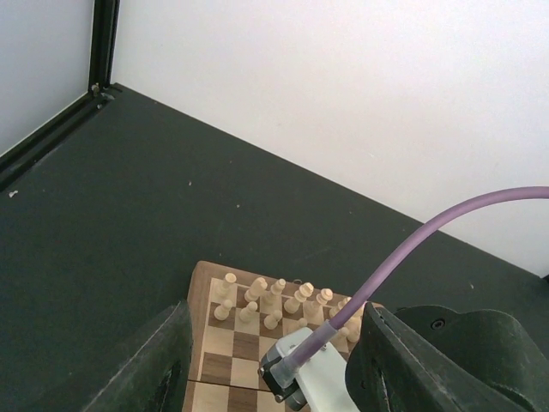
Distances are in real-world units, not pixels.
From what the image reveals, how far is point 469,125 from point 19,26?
744mm

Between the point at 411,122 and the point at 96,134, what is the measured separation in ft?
1.877

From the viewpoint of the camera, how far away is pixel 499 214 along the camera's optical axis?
77.9 centimetres

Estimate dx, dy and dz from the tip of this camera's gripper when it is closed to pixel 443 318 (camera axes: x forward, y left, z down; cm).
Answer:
(4.8, -7.2, 1.4)

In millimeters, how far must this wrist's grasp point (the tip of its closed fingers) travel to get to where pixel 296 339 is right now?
142

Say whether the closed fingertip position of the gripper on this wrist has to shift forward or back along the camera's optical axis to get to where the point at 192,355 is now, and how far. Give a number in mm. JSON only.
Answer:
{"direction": "forward", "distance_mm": 245}

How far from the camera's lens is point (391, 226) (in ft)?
2.355

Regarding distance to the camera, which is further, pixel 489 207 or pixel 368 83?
pixel 489 207

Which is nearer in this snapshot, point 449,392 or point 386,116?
point 449,392

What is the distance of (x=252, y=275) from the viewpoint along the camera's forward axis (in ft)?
1.451

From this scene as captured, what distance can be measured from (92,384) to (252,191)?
550 mm

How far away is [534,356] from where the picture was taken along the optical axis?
0.383 ft

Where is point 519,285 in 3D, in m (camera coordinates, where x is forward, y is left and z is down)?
(0.781, -0.574, 0.179)

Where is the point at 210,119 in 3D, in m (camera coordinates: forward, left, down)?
(0.710, 0.137, -0.189)

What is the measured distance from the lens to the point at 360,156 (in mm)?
724

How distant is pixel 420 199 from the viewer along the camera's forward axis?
777mm

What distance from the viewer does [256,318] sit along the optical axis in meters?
0.401

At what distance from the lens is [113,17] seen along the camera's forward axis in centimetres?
59.1

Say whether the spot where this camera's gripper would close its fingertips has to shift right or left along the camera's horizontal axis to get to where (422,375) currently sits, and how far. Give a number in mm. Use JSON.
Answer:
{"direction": "right", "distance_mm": 25}

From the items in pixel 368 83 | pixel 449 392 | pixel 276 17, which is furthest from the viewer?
pixel 368 83

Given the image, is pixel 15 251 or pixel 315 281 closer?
pixel 15 251

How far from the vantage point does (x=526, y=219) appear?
779mm

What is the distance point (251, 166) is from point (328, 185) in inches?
7.02

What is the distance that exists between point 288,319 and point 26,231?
12.78 inches

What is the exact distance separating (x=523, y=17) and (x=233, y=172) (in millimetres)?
533

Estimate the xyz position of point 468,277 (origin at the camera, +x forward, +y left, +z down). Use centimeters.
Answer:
(70.9, -41.2, 14.6)

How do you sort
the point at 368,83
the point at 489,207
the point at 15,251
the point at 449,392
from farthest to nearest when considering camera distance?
the point at 489,207 > the point at 368,83 > the point at 15,251 > the point at 449,392
